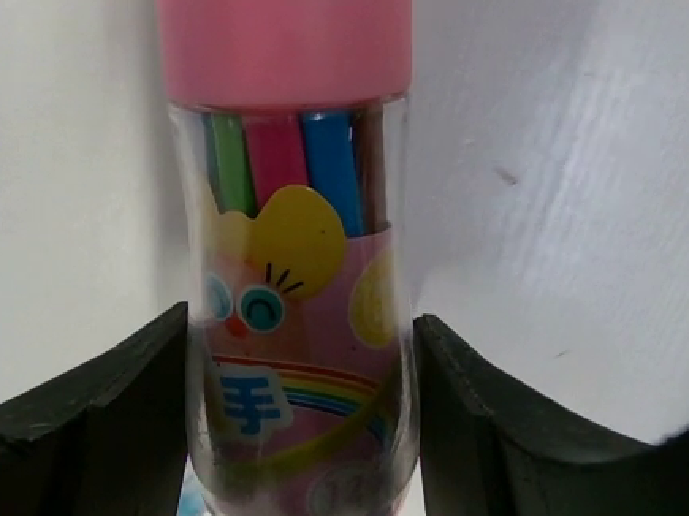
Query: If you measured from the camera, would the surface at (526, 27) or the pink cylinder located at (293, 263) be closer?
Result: the pink cylinder located at (293, 263)
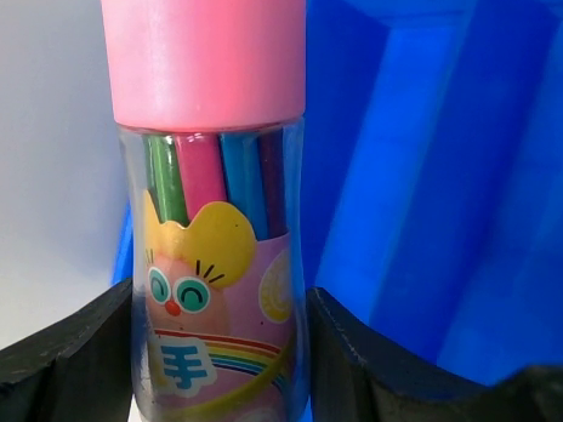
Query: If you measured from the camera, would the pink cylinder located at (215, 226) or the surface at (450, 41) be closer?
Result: the pink cylinder located at (215, 226)
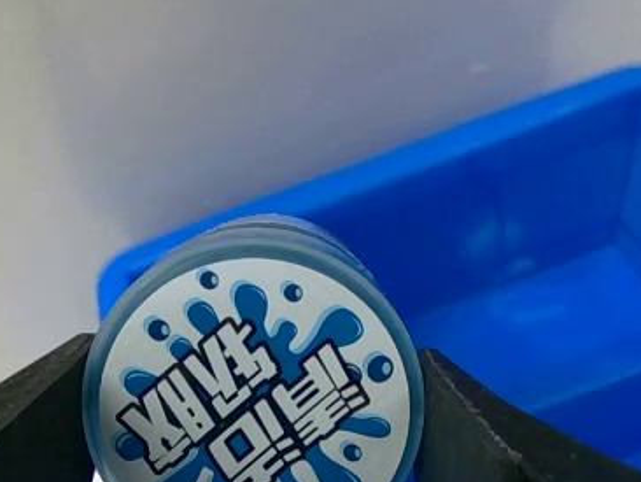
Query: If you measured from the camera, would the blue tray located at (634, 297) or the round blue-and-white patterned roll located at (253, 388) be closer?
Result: the round blue-and-white patterned roll
